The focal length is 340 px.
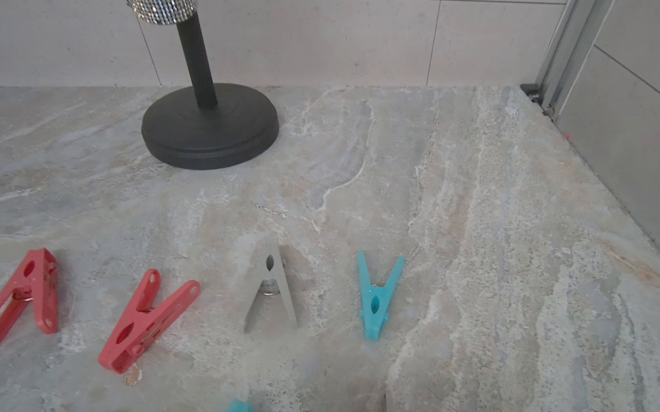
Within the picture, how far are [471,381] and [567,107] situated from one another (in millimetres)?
376

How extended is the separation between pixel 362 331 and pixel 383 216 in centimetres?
9.2

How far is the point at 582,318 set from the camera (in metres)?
0.184

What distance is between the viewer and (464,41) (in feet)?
1.316

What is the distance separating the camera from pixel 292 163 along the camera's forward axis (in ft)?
0.989

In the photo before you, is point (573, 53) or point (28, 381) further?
point (573, 53)

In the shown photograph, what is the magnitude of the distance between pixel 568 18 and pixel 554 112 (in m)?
0.091

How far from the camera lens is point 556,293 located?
197 millimetres

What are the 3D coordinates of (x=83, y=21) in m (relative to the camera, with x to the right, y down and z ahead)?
(-0.235, -0.163, 0.390)

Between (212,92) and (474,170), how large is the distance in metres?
0.234

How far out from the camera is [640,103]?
309 millimetres

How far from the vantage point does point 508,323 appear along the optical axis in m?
0.183

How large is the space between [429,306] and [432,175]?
0.408ft

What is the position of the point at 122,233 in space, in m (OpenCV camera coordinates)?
(-0.139, 0.020, 0.249)

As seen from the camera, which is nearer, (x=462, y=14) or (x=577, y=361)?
(x=577, y=361)

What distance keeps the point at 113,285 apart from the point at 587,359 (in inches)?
11.05

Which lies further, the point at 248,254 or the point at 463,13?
the point at 463,13

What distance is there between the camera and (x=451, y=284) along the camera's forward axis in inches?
8.10

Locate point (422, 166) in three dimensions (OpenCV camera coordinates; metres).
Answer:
(0.082, -0.031, 0.295)

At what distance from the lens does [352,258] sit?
8.81 inches

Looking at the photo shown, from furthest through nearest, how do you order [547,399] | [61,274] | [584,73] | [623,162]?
[584,73]
[623,162]
[61,274]
[547,399]

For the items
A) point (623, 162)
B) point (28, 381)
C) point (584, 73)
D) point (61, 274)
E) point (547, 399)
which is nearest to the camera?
point (547, 399)

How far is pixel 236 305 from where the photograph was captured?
7.95 inches
